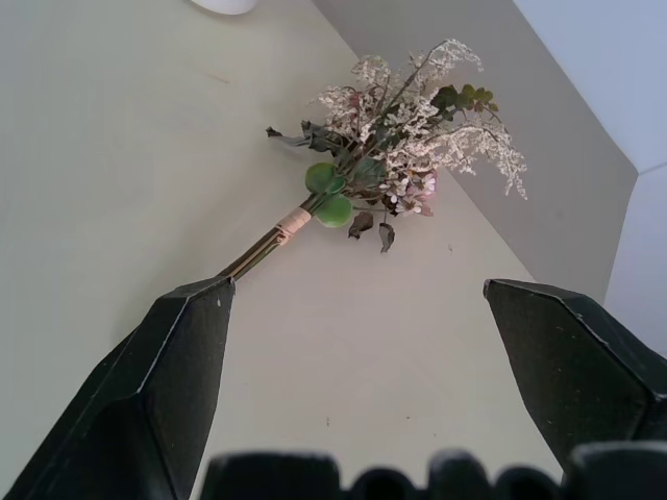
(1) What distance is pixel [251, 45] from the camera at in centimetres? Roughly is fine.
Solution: 34
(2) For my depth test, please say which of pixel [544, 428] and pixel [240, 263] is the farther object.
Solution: pixel [240, 263]
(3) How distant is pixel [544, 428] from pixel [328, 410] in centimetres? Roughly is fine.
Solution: 21
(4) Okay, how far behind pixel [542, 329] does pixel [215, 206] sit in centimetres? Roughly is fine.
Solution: 19
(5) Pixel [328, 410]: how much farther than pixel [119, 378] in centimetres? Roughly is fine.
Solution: 21
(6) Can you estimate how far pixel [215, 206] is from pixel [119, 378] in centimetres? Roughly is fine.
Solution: 22
